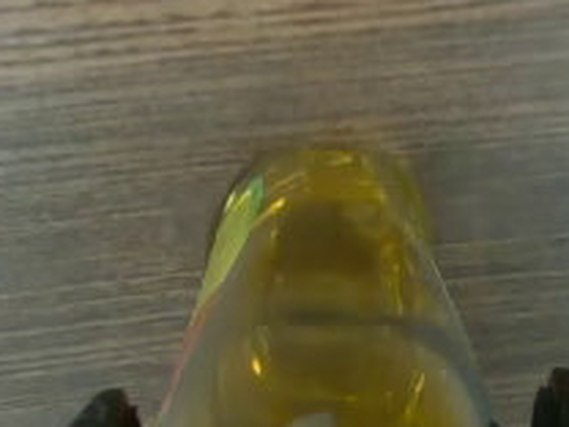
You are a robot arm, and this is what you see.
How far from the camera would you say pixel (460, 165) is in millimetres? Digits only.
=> 200
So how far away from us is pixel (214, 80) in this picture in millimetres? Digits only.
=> 193
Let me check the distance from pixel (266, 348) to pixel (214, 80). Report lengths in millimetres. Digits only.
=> 110
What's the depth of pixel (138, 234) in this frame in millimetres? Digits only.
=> 199
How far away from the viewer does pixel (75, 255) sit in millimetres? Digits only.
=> 199
